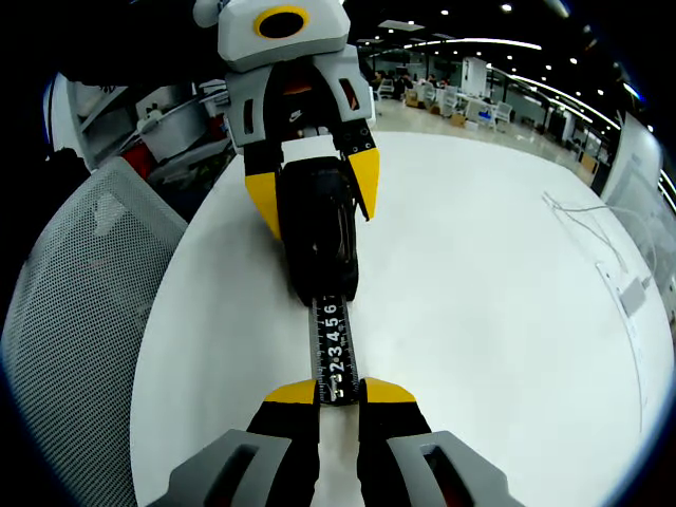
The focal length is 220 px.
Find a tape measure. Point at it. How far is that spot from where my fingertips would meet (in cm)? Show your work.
Where the fingertips would meet: pixel (348, 370), depth ~ 12.5 cm
Tape measure: pixel (330, 321), depth ~ 13.7 cm
Forward = object depth - fingertip depth = 13.7 - 12.5 = 1.2 cm
Right of the fingertips ~ -1.1 cm
Down from the fingertips ~ -2.9 cm
Straight-line distance = sqrt(forward**2 + right**2 + down**2) = sqrt(1.2**2 + (-1.1)**2 + (-2.9)**2) = 3.3 cm
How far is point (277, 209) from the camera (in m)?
0.139
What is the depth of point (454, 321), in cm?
13.9
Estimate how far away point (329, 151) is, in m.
0.391
